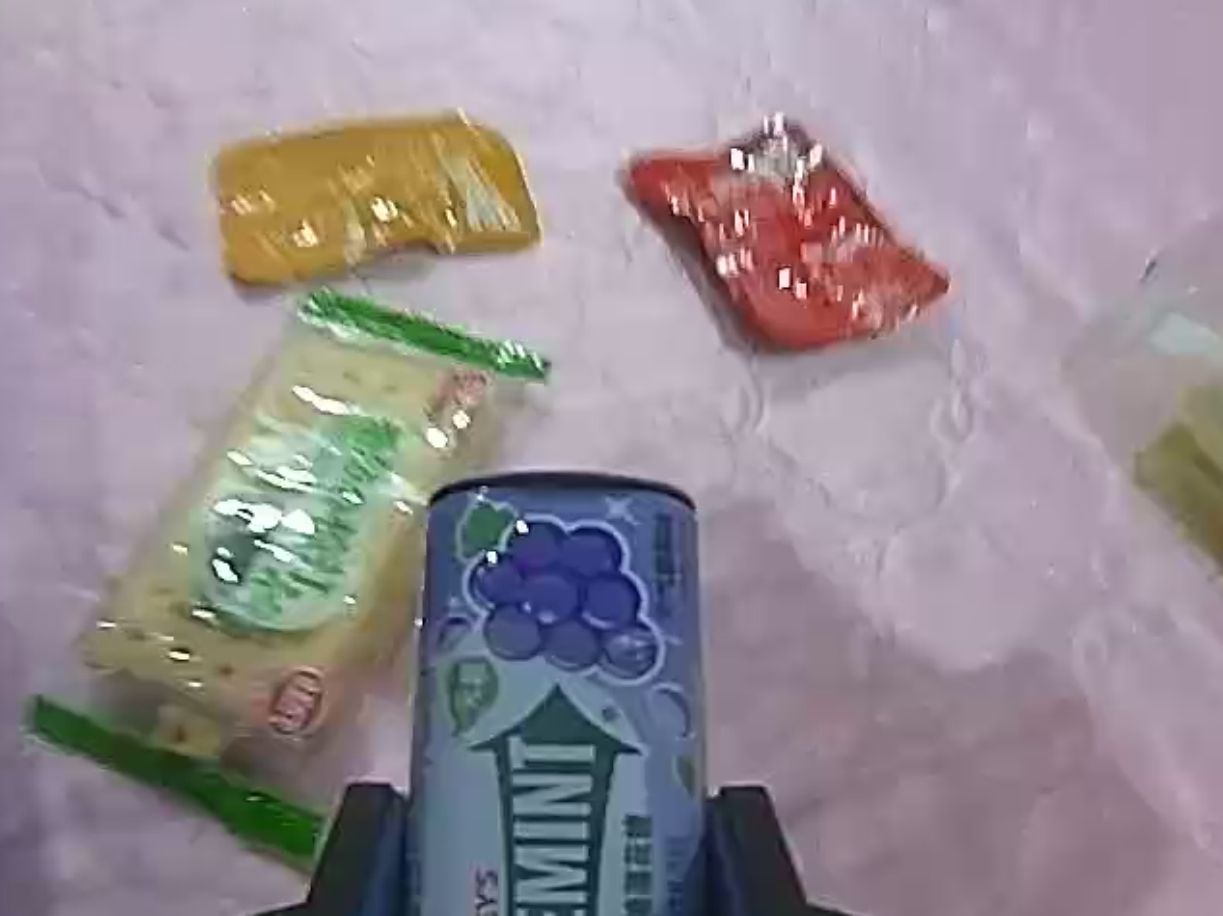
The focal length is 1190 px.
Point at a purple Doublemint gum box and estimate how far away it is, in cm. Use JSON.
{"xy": [552, 874], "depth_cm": 10.1}
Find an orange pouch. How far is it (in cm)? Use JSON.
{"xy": [375, 195], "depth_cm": 32.2}
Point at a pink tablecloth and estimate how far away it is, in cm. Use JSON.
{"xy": [1110, 118], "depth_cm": 38.1}
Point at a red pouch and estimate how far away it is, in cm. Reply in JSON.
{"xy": [791, 243], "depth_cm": 31.3}
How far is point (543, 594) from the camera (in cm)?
11.3
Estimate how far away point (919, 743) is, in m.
0.233
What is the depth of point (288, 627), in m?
0.229
